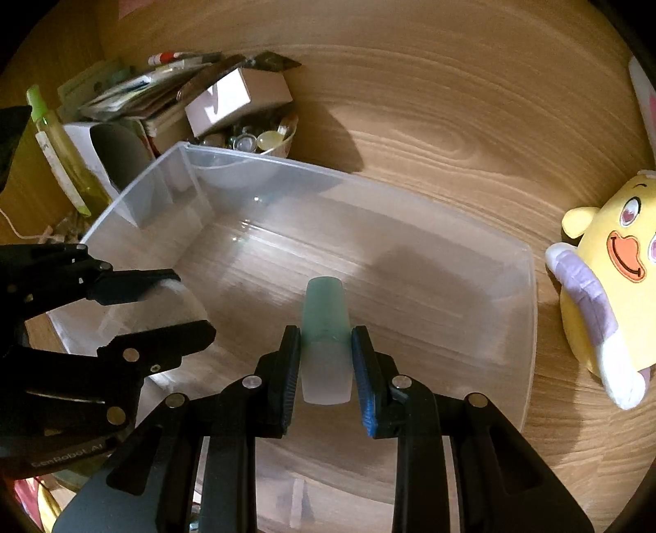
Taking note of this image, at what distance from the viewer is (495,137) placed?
0.524 feet

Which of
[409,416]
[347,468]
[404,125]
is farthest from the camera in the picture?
[404,125]

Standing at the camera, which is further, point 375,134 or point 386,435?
point 375,134

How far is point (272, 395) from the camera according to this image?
0.075 m

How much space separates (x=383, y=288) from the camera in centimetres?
17.7

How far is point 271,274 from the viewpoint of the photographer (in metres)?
0.184

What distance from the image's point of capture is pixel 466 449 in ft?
0.170

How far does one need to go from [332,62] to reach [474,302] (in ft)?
0.753

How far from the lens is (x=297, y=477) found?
111mm

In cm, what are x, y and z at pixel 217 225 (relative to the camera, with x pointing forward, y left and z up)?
(21.1, 9.6, 4.1)

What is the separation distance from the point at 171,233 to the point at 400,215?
0.587 ft

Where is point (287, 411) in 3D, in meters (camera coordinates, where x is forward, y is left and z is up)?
(0.073, 0.012, -0.046)

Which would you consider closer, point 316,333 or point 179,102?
point 316,333

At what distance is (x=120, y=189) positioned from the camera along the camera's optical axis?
0.562 feet

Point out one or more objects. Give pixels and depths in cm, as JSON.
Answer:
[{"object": "bin", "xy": [529, 287], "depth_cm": 9.5}]

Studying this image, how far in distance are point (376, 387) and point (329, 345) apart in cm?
3.9

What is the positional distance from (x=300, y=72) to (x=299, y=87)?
0.018m

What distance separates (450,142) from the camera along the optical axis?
18.7cm
